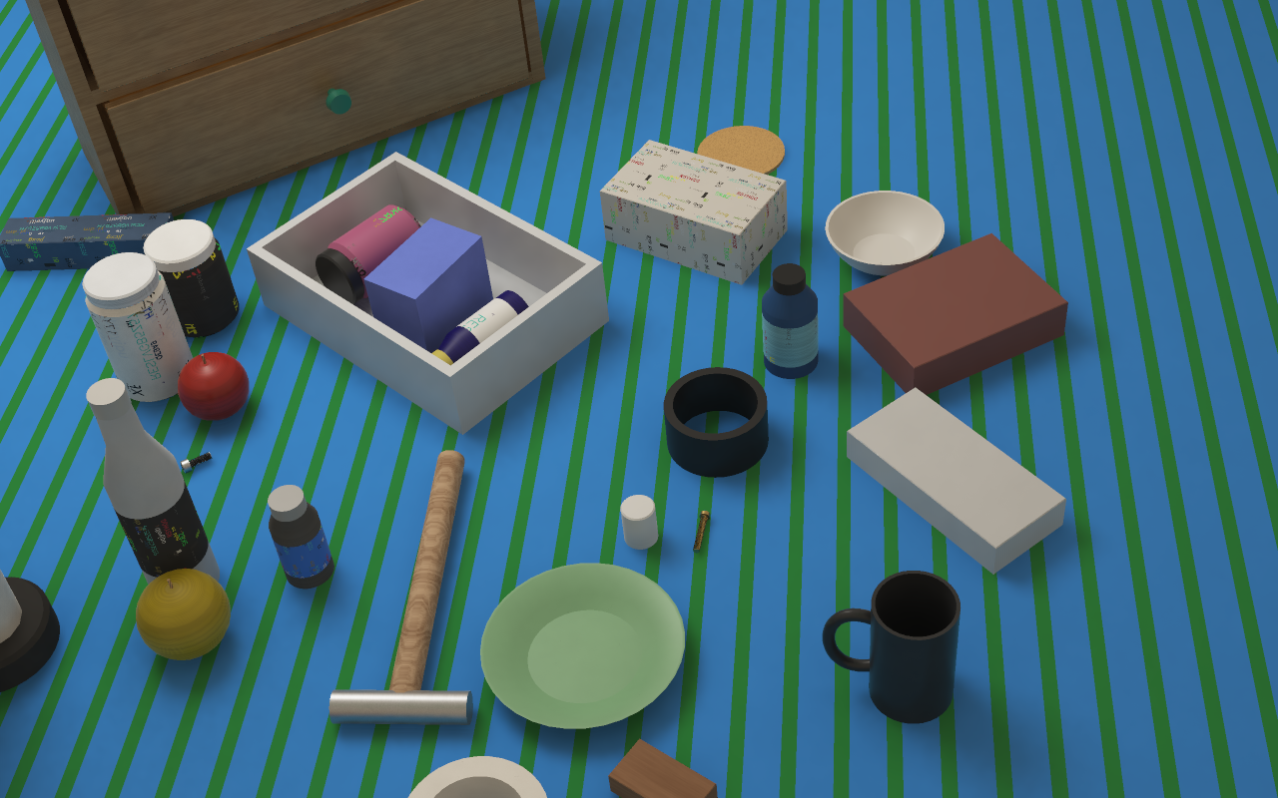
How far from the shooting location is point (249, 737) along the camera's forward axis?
1338mm

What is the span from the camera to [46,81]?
2057 millimetres

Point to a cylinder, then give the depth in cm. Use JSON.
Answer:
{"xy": [639, 522], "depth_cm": 141.9}

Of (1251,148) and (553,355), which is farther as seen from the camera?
(1251,148)

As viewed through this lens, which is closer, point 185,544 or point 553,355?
point 185,544

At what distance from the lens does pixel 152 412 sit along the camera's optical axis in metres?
1.62

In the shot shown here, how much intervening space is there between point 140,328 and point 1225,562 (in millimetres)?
985

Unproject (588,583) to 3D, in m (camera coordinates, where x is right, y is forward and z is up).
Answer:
(-0.042, 1.405, -0.154)

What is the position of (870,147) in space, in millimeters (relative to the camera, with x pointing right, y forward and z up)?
(252, 1828, 275)

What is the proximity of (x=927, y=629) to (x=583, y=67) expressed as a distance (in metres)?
0.93

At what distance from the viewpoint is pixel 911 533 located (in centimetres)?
143.4

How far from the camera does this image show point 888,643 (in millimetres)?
1241

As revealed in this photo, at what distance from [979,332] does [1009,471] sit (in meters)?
0.17

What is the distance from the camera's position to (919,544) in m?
1.43

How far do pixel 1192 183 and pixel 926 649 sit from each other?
0.75 meters

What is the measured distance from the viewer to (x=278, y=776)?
1310 millimetres

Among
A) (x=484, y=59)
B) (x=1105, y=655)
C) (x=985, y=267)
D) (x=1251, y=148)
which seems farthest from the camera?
(x=484, y=59)

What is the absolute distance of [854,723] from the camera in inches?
51.26
